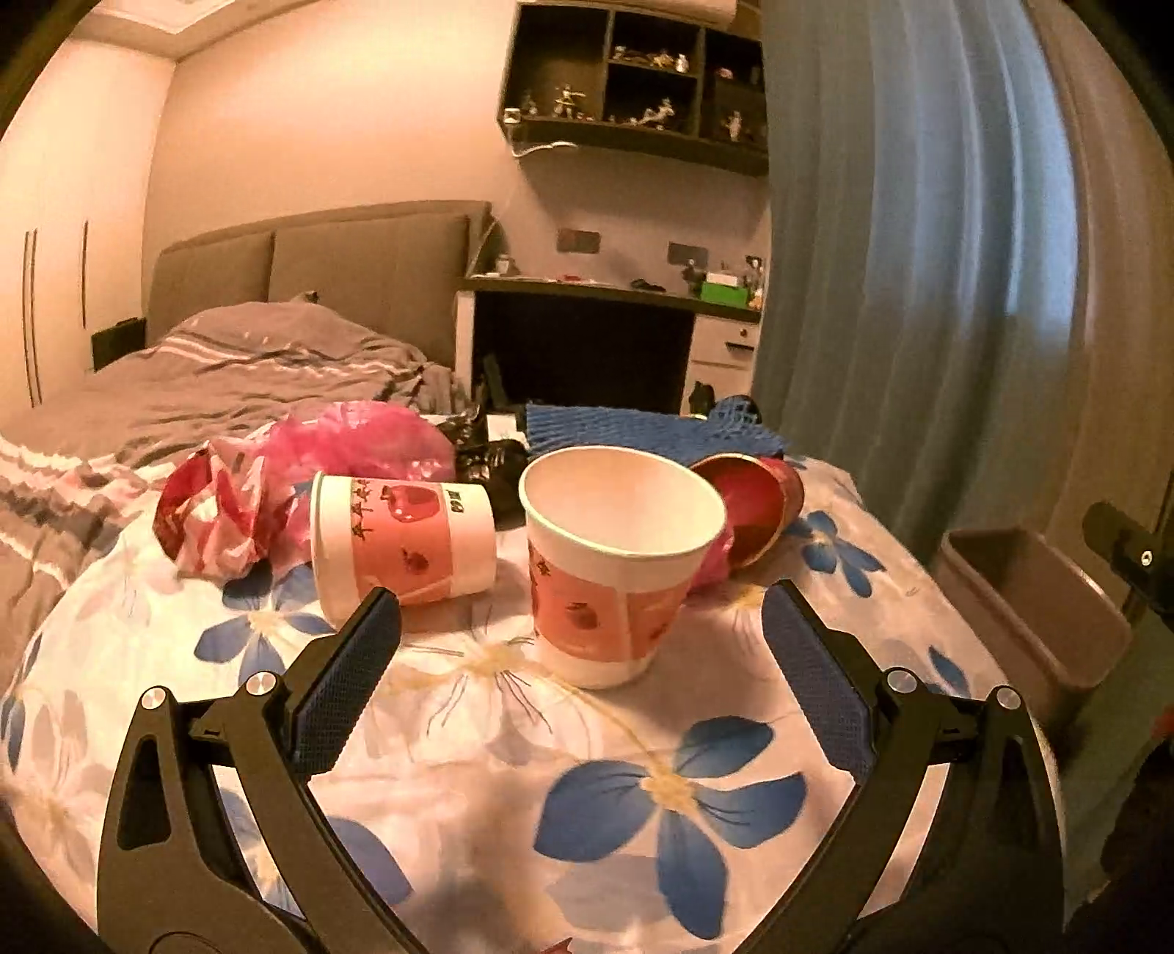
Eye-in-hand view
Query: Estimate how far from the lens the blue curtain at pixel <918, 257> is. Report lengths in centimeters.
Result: I'd say 58.0 cm.
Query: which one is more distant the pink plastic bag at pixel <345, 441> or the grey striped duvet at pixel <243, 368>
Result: I think the grey striped duvet.
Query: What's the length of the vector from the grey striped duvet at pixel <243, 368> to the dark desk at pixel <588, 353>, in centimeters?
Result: The distance is about 119.0 cm.
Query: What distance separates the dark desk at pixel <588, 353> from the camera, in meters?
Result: Roughly 1.551 m from the viewpoint.
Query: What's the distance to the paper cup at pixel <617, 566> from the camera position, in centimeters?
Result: Maybe 12.8 cm.
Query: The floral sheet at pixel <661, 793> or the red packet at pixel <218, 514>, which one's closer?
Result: The floral sheet is in front.
